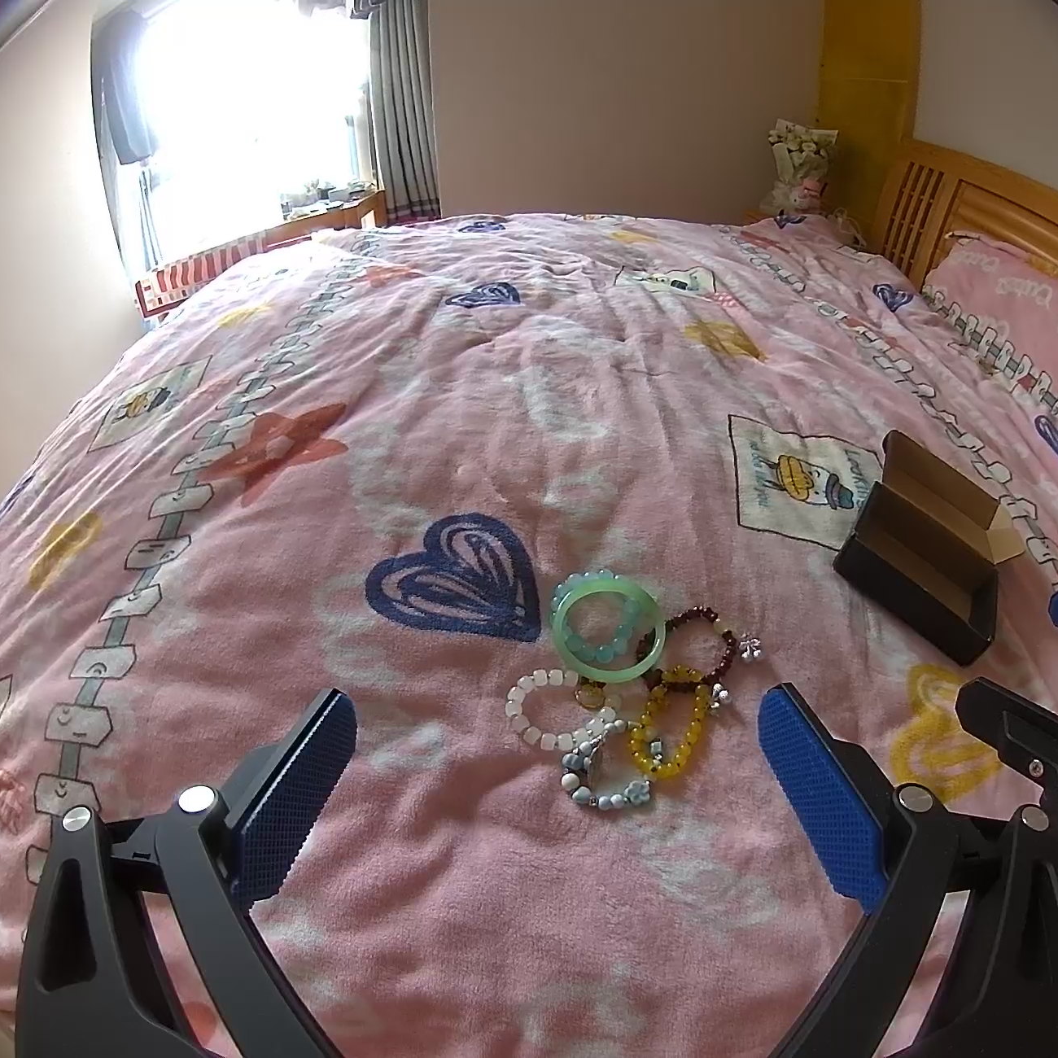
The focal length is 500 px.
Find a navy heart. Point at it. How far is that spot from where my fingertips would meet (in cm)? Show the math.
Where the fingertips would meet: at (553, 691), depth ≈ 13.1 cm
Navy heart: at (474, 578), depth ≈ 35.4 cm
Ahead = object depth - fingertip depth = 35.4 - 13.1 = 22.3 cm
Right of the fingertips ≈ -5.7 cm
Down from the fingertips ≈ -2.2 cm
Total distance = √(ahead² + right² + down²) = √(22.3² + (-5.7)² + (-2.2)²) = 23.1 cm
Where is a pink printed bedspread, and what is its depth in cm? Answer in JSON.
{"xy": [578, 391], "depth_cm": 51.9}
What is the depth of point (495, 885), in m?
0.220
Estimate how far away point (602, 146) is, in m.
1.385
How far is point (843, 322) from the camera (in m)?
0.711
